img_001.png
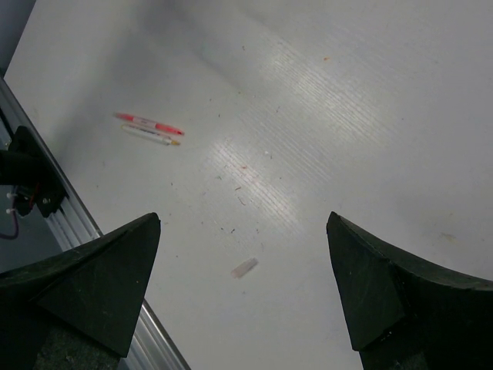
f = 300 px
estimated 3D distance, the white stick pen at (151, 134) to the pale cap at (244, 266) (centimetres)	23.1
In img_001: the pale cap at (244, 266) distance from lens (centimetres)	36.3
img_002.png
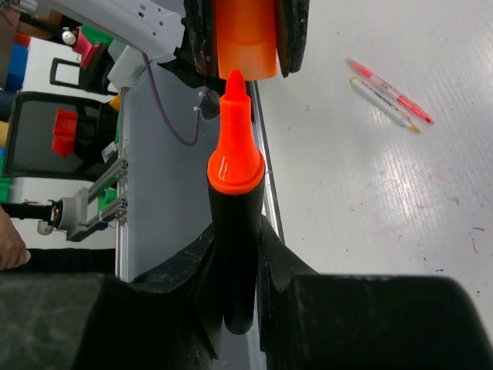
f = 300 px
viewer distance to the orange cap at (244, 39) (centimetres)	7.3
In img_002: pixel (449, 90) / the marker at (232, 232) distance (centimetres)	32.2
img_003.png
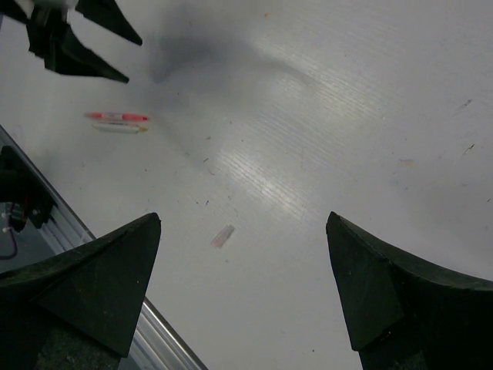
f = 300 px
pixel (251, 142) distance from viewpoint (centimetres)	34.1
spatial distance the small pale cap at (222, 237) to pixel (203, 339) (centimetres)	13.9
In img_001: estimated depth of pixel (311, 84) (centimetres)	33.1
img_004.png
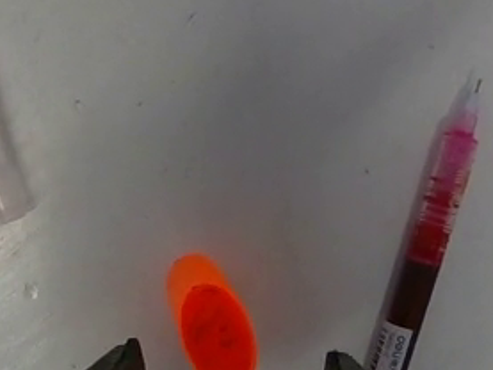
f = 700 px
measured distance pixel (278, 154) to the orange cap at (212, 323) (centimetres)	4.9
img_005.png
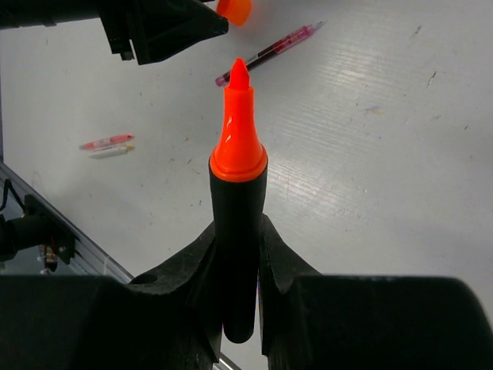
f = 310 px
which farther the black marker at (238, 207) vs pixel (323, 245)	pixel (323, 245)
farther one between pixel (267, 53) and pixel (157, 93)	pixel (157, 93)
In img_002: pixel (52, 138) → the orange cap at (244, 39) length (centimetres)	161.2
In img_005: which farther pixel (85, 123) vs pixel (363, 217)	pixel (85, 123)
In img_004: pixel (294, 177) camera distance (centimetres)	17.7
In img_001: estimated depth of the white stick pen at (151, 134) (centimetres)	43.9
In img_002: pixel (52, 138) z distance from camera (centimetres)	138.3
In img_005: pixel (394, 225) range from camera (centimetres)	25.5
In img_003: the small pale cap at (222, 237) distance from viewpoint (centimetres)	36.5
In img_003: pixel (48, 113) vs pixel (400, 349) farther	pixel (48, 113)
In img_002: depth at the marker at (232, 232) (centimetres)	9.3
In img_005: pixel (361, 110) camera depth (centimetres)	25.7
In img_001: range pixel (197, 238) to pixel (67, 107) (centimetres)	36.8
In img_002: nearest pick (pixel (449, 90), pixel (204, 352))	pixel (204, 352)
